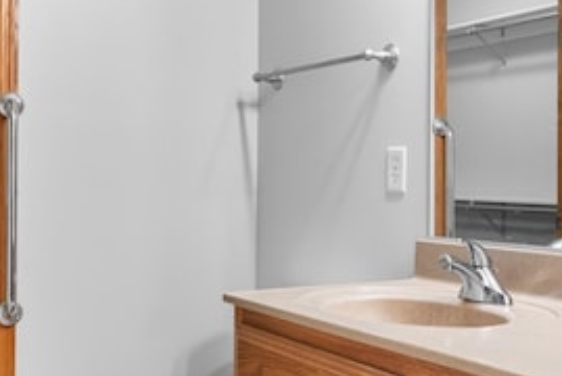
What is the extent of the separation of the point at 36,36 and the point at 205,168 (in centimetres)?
65

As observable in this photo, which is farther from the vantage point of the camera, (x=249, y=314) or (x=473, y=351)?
(x=249, y=314)

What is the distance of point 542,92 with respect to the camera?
1761 mm

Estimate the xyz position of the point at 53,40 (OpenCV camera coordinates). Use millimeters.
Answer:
(-648, -422, 2361)

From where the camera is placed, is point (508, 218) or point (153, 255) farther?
point (153, 255)

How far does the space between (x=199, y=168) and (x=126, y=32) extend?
0.48 meters

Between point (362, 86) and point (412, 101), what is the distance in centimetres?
20

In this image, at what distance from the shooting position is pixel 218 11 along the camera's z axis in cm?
262

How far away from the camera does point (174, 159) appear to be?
101 inches

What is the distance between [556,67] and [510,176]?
0.27m

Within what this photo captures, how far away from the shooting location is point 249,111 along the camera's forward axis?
269 cm

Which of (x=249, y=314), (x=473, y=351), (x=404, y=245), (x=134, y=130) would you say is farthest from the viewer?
(x=134, y=130)

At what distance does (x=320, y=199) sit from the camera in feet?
7.82

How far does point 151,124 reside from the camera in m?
2.52

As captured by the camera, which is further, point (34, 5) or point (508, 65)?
point (34, 5)

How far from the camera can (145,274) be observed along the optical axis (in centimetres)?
253

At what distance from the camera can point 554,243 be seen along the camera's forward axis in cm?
169

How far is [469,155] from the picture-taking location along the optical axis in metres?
1.93

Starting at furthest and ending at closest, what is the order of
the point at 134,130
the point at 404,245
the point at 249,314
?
the point at 134,130 > the point at 404,245 > the point at 249,314

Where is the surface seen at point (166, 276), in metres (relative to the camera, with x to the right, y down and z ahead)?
(-0.35, 0.27, 2.57)

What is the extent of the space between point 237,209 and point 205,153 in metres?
0.21

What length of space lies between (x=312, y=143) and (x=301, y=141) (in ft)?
0.20

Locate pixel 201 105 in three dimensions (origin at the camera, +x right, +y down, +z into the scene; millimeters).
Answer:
(-249, -262, 2606)
